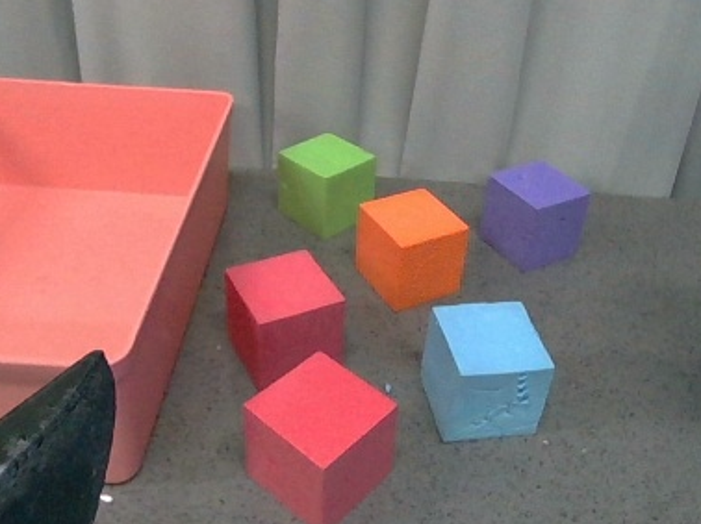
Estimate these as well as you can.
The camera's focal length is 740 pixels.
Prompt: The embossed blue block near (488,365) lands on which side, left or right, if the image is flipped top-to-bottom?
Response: right

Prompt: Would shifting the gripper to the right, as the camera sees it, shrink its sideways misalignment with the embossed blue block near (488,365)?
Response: yes

